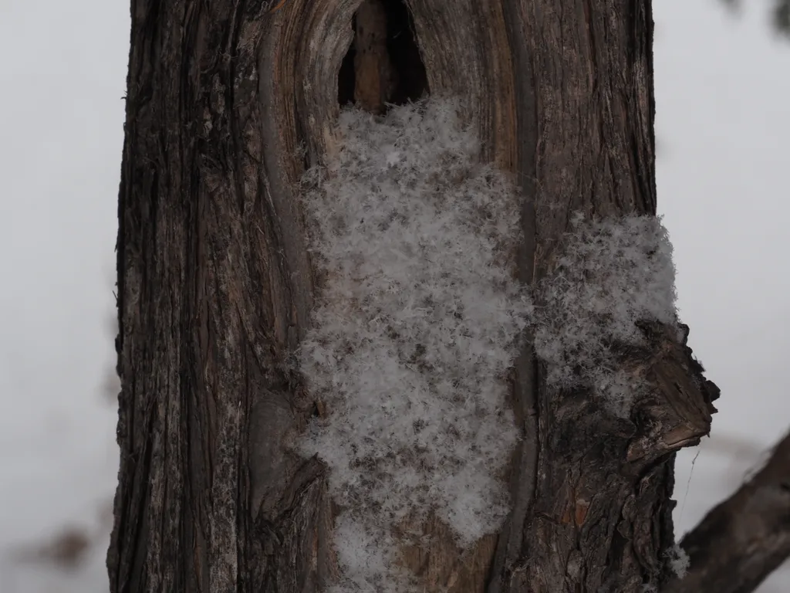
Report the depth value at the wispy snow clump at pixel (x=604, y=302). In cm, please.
43.4
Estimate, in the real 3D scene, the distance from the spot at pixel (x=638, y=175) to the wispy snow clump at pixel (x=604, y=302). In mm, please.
54
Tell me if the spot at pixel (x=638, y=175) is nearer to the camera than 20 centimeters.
No.
